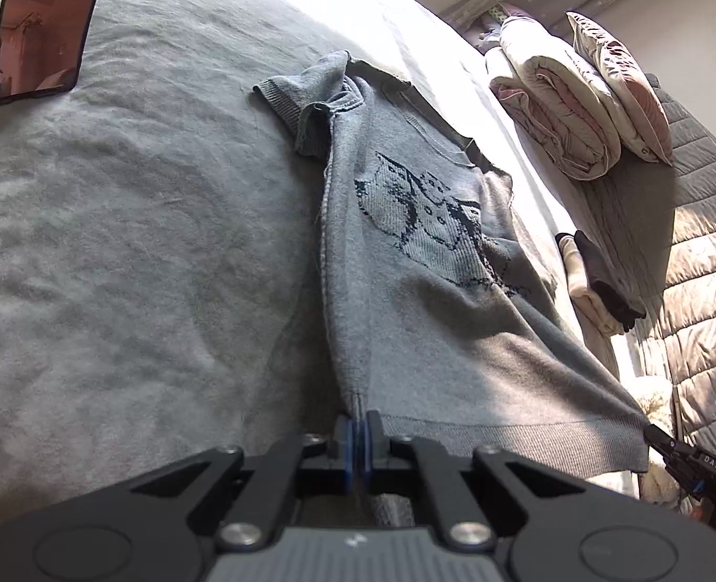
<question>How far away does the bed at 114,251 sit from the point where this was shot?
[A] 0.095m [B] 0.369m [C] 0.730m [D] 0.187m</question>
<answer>[D] 0.187m</answer>
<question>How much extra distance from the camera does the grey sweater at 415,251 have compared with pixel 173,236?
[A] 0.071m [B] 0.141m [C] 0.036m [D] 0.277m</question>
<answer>[B] 0.141m</answer>
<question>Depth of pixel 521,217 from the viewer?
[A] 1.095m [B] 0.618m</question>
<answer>[B] 0.618m</answer>
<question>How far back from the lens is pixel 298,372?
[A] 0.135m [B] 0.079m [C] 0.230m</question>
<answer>[C] 0.230m</answer>
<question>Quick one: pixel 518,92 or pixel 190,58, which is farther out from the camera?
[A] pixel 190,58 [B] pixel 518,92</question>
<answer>[B] pixel 518,92</answer>
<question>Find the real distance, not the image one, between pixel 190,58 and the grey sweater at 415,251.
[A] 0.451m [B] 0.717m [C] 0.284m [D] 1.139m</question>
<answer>[C] 0.284m</answer>
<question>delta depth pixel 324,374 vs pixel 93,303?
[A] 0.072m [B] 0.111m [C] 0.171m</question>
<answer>[A] 0.072m</answer>
